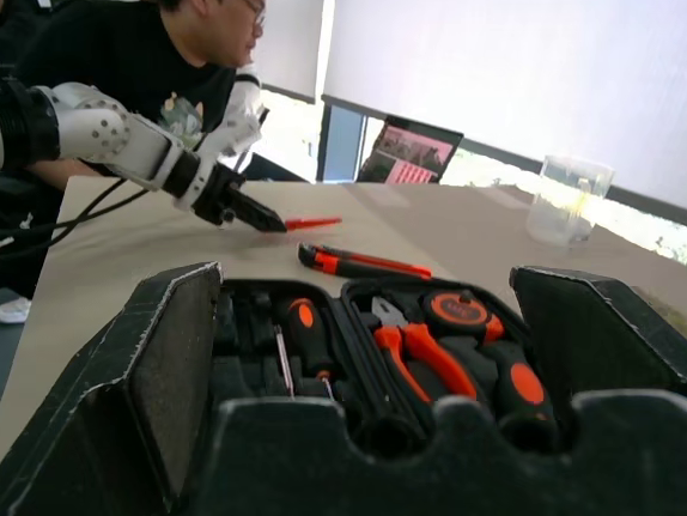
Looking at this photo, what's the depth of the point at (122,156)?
413 millimeters
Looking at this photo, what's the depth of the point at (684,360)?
59 millimeters
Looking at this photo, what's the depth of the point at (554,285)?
87 millimeters
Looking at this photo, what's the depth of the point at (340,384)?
282 millimeters
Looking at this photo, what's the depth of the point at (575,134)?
966 millimeters
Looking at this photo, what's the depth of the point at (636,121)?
873 millimeters
